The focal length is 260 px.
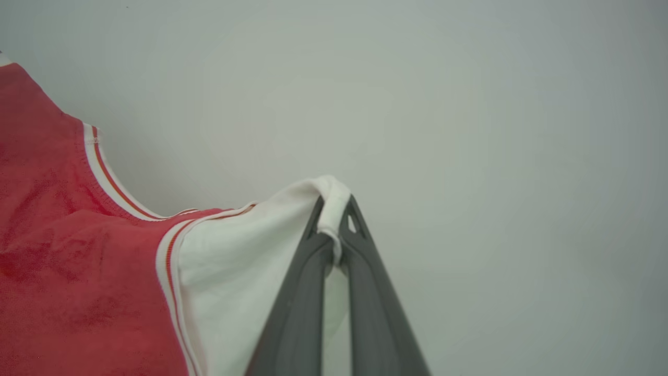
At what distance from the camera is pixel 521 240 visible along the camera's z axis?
327 millimetres

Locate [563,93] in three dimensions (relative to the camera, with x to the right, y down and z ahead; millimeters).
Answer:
(257, -102, 272)

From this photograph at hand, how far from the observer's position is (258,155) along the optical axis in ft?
1.09

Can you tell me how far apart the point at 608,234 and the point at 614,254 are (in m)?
0.04

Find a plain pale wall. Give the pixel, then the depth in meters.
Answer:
(469,131), 0.292 meters

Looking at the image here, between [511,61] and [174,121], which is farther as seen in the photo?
[174,121]

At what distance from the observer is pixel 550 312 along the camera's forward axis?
0.37m

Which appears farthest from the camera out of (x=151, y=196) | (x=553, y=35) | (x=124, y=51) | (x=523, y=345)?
(x=523, y=345)

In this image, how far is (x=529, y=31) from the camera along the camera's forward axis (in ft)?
0.86

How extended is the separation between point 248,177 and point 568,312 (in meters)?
0.52

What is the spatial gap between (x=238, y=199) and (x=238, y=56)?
180 millimetres

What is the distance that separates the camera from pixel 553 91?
273 millimetres

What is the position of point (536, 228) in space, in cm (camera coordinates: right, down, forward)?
(25.9, 5.5, 31.6)

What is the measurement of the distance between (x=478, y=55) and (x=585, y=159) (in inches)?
6.92

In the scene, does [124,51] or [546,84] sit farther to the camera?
[124,51]

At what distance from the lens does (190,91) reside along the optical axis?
1.041 feet

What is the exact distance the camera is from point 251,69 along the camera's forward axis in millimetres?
301

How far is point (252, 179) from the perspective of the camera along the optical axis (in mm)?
344
